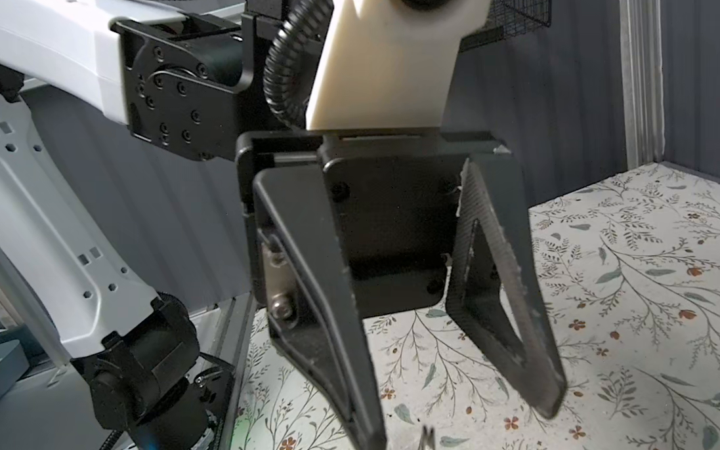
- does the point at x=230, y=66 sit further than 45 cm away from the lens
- No.
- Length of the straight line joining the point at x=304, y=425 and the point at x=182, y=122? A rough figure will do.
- Approximately 32 cm.
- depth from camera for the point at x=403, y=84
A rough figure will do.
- I'd estimate 15 cm.
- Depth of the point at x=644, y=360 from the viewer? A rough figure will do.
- It's about 37 cm away.
